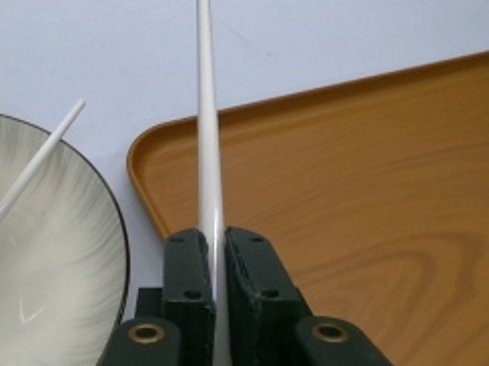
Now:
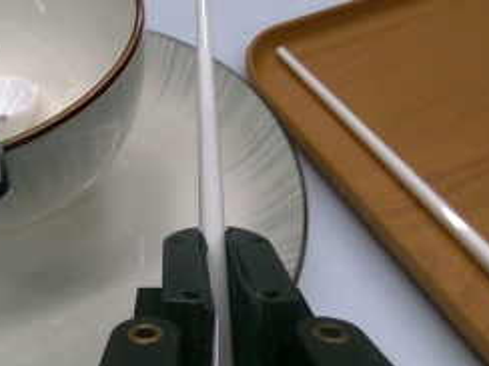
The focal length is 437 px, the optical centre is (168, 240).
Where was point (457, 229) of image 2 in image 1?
hidden
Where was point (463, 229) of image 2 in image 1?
hidden
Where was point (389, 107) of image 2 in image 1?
[254, 207]
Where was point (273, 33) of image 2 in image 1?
[158, 130]
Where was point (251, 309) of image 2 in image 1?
on the gripper
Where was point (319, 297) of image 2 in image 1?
out of view
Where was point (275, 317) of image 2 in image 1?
on the gripper
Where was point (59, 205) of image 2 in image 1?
out of view
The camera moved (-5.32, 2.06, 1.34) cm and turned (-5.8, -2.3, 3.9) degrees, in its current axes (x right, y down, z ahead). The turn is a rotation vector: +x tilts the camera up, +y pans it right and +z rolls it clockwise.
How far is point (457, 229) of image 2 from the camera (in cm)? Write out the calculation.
Match in image 1: hidden, so can't triangulate
Depth ≈ 16.5 cm
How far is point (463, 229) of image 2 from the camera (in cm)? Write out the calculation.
Match in image 1: hidden, so can't triangulate
Depth ≈ 16.5 cm
